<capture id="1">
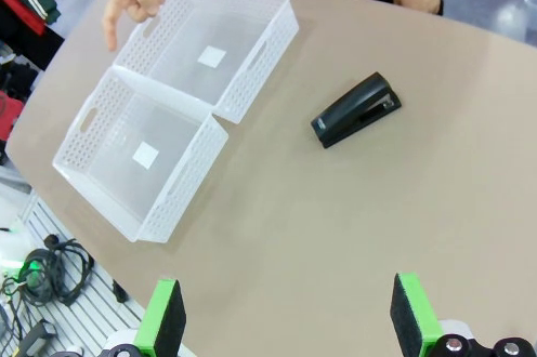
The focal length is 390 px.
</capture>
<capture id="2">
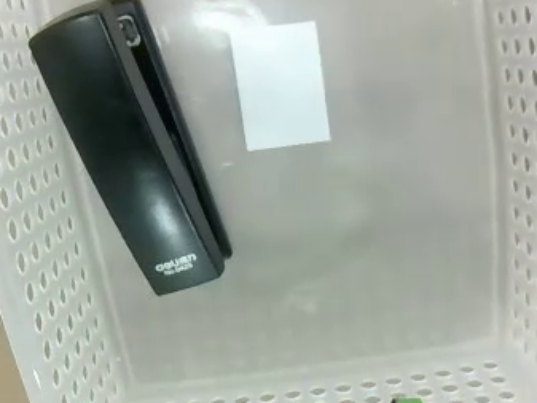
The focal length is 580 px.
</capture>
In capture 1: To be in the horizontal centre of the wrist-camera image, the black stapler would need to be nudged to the left.
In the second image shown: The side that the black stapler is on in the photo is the left.
